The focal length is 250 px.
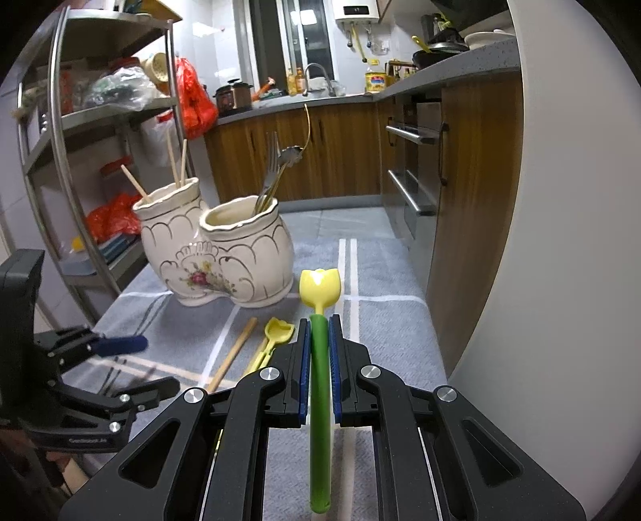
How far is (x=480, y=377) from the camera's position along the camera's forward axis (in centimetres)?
19.6

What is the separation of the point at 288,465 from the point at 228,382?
87mm

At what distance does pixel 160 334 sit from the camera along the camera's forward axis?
228mm

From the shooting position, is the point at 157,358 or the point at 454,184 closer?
the point at 157,358

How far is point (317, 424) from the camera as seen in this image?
0.319 feet

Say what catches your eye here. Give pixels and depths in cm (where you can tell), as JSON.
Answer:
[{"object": "grey countertop", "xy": [448, 64]}, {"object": "sink tap", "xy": [330, 87], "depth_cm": 157.7}, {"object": "wall-mounted water heater", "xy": [356, 10]}, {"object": "pressure cooker", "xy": [233, 95], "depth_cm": 137.1}, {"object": "metal shelving rack", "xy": [80, 132]}]

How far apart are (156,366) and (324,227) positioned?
4.543 ft

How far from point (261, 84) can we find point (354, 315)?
234.5cm

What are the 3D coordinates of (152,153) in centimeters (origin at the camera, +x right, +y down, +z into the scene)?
(-80.3, -52.9, 88.5)

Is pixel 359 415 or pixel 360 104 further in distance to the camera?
pixel 360 104

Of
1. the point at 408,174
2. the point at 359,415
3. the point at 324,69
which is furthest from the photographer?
the point at 324,69

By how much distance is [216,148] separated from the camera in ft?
4.91

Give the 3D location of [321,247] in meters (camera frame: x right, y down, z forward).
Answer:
(0.000, -0.023, 0.325)

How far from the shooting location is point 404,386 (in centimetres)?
7.0

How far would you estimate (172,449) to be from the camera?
4.1cm

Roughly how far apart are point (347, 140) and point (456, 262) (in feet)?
4.08

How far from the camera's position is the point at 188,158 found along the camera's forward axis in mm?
816

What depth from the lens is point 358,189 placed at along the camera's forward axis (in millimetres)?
1635
